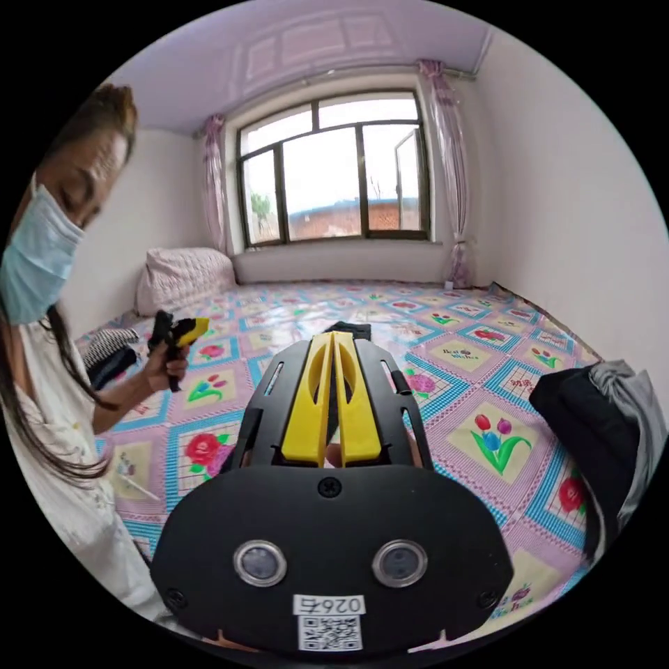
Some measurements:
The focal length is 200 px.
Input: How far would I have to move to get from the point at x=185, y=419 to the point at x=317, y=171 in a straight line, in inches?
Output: 91.4
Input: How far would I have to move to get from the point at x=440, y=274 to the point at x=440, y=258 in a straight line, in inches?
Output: 6.1
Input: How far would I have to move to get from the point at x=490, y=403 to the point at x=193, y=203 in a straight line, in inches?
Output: 124.4
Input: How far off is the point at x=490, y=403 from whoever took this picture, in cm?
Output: 43.8
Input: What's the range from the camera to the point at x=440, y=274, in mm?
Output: 1605
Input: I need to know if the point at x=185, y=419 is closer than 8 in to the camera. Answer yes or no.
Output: no
